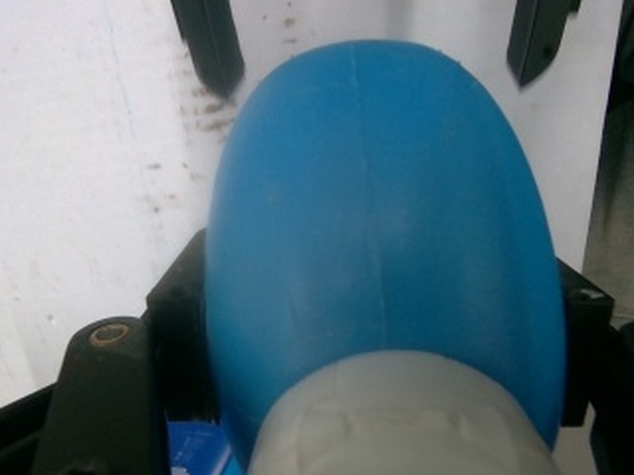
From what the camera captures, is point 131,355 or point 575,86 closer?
point 131,355

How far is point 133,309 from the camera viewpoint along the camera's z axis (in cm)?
34.6

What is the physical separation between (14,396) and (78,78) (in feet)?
1.009

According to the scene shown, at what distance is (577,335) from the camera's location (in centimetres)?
7.9

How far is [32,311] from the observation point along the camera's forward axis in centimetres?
36.3

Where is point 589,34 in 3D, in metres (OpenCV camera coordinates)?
(0.152, -0.113, 0.238)

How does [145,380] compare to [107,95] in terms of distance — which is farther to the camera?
[107,95]

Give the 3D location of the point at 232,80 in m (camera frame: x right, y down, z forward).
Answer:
(-0.029, -0.055, 0.150)

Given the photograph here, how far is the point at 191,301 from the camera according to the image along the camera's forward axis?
0.258 feet

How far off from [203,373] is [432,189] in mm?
54

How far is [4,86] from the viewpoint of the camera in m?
0.297

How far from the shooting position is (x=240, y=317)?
7.3 cm

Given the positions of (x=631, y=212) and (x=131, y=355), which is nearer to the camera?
(x=131, y=355)

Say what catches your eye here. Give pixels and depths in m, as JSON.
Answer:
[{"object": "bottle", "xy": [383, 226], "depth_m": 0.071}]

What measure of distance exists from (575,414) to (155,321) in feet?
0.266

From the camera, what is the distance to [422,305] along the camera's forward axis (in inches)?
2.68

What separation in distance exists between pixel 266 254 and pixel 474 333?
3.6cm

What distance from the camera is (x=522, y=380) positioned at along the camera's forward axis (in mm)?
69
